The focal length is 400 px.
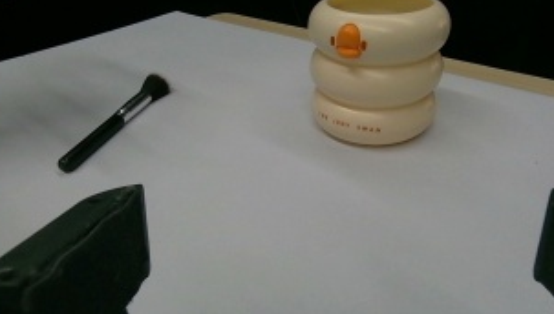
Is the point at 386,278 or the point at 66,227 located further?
the point at 386,278

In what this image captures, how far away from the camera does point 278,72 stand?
17.46 inches

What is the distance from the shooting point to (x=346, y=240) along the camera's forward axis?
0.229m

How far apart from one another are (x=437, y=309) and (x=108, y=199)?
0.169 meters

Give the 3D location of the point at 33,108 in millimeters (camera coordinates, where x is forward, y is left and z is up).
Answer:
(414, 243, 48)

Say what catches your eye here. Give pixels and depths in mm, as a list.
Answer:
- holder [381, 62]: 264 mm
- brush [110, 126]: 353 mm

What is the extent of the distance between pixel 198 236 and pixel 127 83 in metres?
0.273

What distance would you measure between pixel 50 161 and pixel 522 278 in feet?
1.121

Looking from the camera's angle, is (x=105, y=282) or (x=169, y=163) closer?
(x=105, y=282)

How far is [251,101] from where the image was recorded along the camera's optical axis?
0.389 m

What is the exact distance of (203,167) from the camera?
0.305 metres

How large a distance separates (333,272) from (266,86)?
9.80 inches

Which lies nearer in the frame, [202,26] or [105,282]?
[105,282]

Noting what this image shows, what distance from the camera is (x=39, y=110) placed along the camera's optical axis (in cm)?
41.0

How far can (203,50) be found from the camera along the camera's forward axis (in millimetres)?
522

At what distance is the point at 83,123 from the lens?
38.1 centimetres

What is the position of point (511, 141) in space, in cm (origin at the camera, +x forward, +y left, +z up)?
(29.5, -18.1, 1.2)

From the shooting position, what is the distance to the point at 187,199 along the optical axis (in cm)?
27.4
